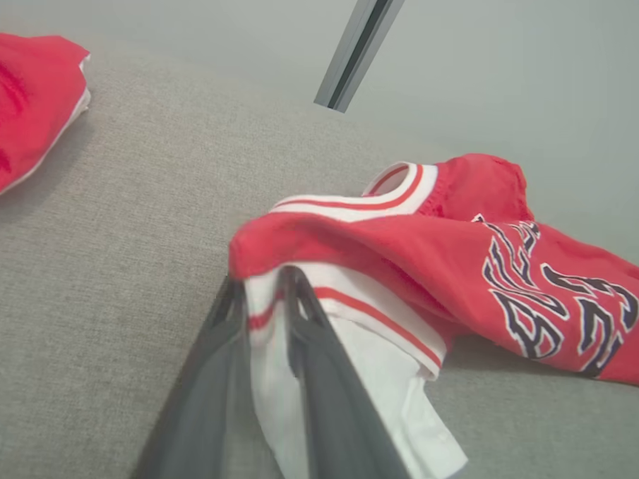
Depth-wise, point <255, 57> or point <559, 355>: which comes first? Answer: point <559, 355>
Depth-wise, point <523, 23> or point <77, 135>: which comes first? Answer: point <77, 135>
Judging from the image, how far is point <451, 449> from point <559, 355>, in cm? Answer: 8.1 cm
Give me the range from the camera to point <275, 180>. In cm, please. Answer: 25.8 cm
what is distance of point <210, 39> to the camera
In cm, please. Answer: 59.8 cm
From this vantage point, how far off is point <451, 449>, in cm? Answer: 17.4 cm
